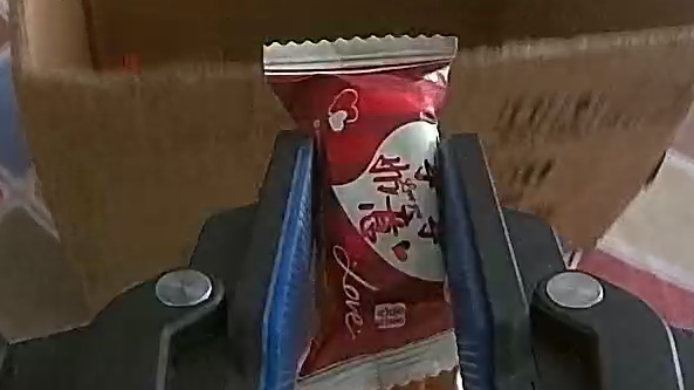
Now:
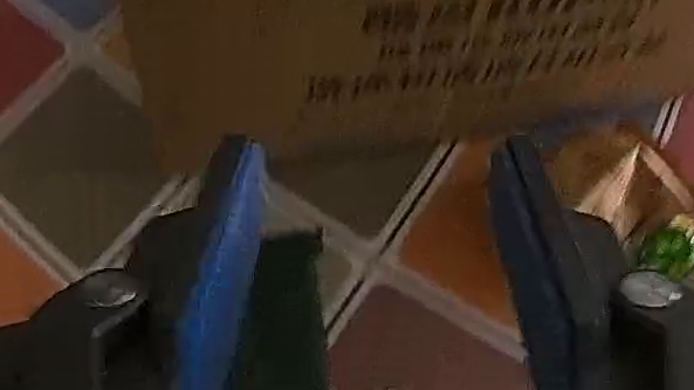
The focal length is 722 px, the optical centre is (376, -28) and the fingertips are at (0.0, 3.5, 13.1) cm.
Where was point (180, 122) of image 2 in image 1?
[98, 279]
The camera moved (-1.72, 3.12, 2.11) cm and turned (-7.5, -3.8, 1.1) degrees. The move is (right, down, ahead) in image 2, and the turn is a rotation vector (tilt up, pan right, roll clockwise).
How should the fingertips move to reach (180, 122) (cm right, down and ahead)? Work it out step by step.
Same point in image 1: (98, 279)
Lens distortion: too large to triangulate
Depth: about 22.4 cm
Right of the camera: about -6.3 cm
Down from the camera: about 4.9 cm
From the fingertips = (right, down, depth) - fingertips = (-6.3, 4.9, 22.4) - (0.0, 3.5, 13.1) = (-6.3, 1.4, 9.3) cm
Would the fingertips close on that exact spot? no
